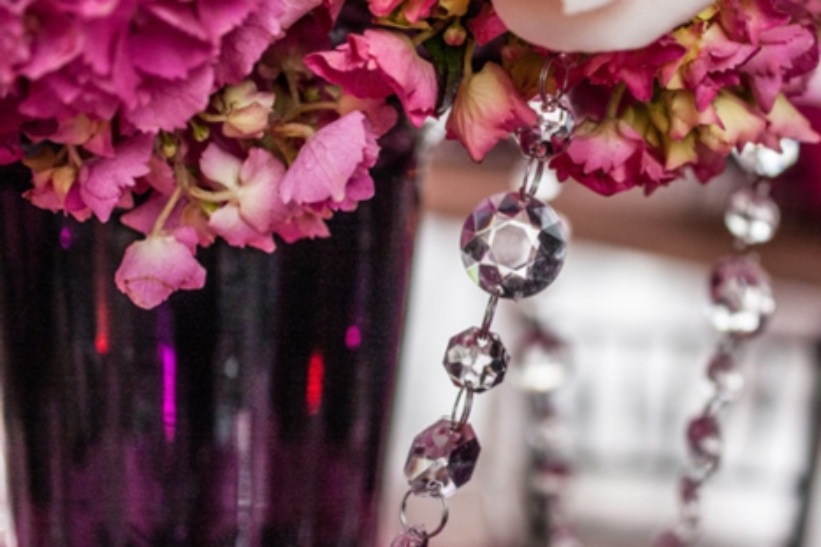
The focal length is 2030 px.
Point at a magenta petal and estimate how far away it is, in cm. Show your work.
Pixel: (329, 162)
Opposite edges: (285, 203), (364, 125)
Apparent span = sqrt((364 - 285)^2 + (203 - 125)^2) = 111 px
Actual span ≈ 2.4 cm
Depth = focal length * actual span / apparent span = 2030 * 2.4 / 111 = 43.9 cm
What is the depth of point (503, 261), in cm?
44.7
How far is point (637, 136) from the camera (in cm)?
45.7
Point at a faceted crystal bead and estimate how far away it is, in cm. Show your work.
Pixel: (514, 245)
Opposite edges: (470, 217), (558, 273)
Apparent span = sqrt((558 - 470)^2 + (273 - 217)^2) = 104 px
Actual span ≈ 2.3 cm
Depth = focal length * actual span / apparent span = 2030 * 2.3 / 104 = 44.9 cm
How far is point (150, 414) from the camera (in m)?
0.49
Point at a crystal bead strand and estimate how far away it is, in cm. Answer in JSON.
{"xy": [721, 370], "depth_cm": 63.2}
